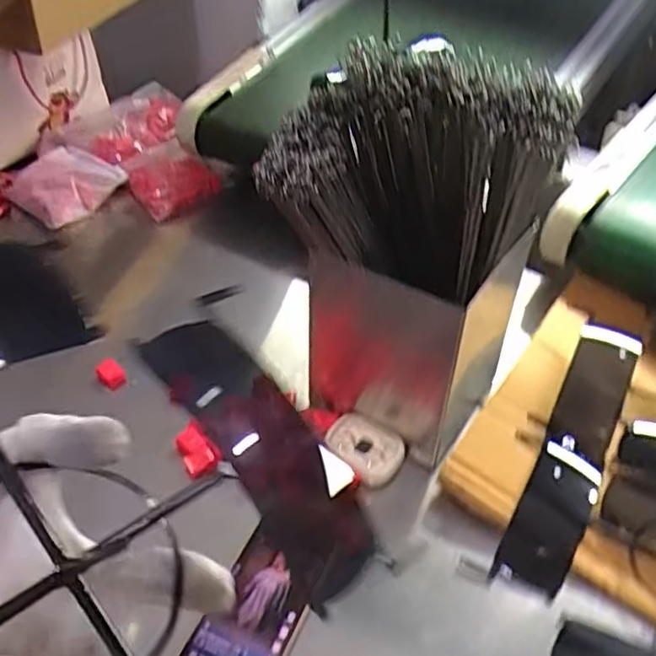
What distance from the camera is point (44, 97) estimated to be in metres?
1.067

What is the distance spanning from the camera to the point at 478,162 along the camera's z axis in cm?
57.6

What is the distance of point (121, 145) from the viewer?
1.021m

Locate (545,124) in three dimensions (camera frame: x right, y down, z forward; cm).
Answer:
(17.7, -16.6, 55.4)

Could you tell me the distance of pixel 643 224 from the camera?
765mm

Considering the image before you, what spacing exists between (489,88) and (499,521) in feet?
1.234

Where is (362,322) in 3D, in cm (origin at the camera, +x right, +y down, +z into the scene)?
(3.6, -0.6, 69.1)

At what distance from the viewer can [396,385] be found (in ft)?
2.269

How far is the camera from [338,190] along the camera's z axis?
1.810 ft

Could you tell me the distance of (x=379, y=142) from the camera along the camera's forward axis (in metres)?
0.569

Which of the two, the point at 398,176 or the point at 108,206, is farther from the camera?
the point at 108,206

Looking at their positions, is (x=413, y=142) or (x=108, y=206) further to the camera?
(x=108, y=206)

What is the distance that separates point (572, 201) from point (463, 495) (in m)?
0.419

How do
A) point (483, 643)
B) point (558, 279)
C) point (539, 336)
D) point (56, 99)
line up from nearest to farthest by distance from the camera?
point (483, 643) < point (539, 336) < point (558, 279) < point (56, 99)

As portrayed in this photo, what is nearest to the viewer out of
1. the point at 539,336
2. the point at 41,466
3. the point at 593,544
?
the point at 41,466

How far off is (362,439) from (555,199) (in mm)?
419

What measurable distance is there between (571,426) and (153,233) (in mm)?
639

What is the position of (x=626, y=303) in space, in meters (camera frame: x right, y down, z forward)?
(0.339, -0.028, 0.771)

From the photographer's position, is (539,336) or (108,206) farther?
(108,206)

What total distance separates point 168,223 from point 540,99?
23.70 inches

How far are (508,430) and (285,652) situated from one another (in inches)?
11.73

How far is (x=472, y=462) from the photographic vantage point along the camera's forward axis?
645 millimetres

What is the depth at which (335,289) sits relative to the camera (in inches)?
26.12
